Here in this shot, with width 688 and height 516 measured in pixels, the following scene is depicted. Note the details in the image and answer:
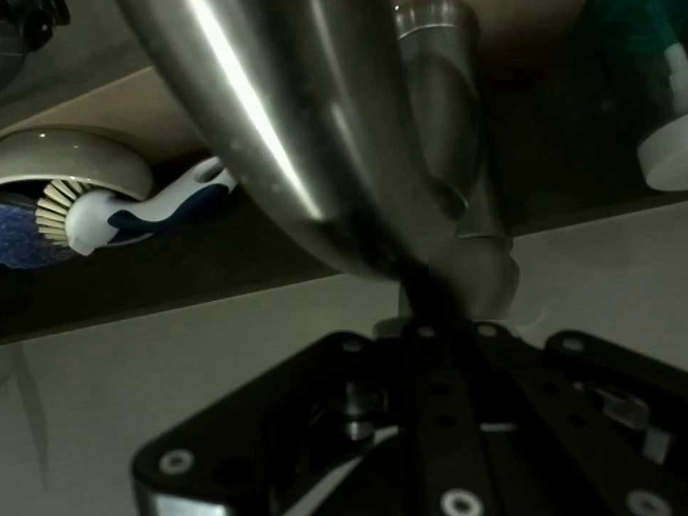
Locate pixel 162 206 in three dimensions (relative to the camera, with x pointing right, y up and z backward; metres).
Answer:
(-0.132, 0.037, -0.380)

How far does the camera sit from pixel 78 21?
0.324 m

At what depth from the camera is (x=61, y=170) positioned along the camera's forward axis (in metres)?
0.353

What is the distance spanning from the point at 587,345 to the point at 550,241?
0.816 ft

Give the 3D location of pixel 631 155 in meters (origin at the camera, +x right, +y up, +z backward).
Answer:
(0.174, 0.062, -0.323)

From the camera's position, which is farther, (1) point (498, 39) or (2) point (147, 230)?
(2) point (147, 230)

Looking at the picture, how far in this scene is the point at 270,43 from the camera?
0.073 metres

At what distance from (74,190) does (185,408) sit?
19.2 centimetres

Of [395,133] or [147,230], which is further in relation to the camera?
[147,230]

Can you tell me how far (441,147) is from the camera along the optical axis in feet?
0.747

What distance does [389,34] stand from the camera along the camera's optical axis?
0.088 m

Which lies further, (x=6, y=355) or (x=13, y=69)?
(x=6, y=355)

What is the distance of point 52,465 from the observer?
46.8 cm

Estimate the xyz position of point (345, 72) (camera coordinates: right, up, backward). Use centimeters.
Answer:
(0.0, 2.9, -8.1)

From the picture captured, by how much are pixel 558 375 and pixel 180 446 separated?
71mm

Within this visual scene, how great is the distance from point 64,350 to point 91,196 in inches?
7.84

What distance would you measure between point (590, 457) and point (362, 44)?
0.233 feet

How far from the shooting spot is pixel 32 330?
20.23 inches

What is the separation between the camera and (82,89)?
34.2 centimetres

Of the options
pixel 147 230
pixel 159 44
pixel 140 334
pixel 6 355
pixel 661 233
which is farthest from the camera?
pixel 6 355

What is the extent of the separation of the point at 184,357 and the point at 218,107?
0.396 meters

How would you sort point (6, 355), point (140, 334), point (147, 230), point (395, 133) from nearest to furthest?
point (395, 133) < point (147, 230) < point (140, 334) < point (6, 355)

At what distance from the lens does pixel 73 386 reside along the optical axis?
485mm
